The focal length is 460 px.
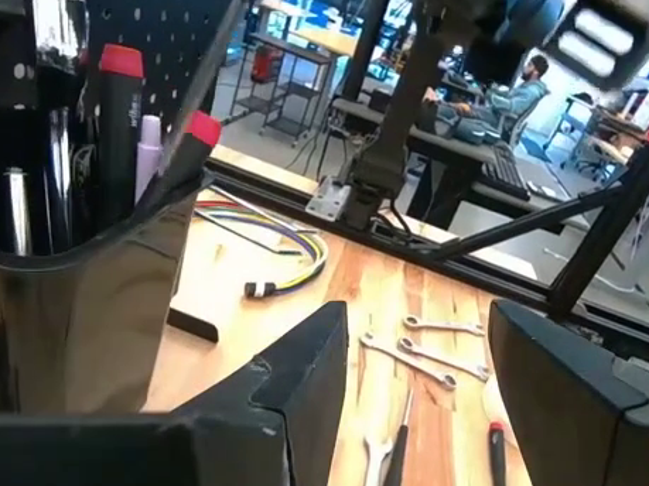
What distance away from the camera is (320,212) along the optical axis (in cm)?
75.3

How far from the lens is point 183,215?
18.8cm

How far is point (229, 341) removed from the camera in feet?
1.574

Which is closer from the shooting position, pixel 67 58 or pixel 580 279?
pixel 67 58

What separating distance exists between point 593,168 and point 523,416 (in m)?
5.106

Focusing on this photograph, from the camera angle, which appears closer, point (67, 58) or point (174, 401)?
point (67, 58)

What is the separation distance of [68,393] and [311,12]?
4.652 m

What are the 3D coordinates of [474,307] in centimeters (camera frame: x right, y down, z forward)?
(22.8, 9.8, 67.5)

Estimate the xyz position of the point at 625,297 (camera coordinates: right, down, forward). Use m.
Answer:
(2.099, 0.381, 2.966)

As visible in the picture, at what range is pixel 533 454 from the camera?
0.259 feet

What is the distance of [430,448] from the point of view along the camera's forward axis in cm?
42.7

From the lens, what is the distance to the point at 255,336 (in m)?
0.493

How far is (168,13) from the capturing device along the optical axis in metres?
0.281

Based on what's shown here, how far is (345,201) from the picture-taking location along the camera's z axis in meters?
0.753

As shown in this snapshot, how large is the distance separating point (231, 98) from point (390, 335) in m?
3.967

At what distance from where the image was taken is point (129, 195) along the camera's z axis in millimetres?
188

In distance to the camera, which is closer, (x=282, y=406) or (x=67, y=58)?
(x=282, y=406)

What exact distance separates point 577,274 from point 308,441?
0.726 metres

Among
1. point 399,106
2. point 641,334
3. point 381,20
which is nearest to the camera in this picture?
point 399,106

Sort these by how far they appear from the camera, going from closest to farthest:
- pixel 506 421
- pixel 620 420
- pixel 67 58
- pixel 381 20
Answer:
pixel 620 420, pixel 67 58, pixel 506 421, pixel 381 20

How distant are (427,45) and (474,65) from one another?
1.023 feet

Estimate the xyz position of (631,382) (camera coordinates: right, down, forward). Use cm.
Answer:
(4.4, 2.0, 6.1)

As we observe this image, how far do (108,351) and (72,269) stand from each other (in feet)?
0.195
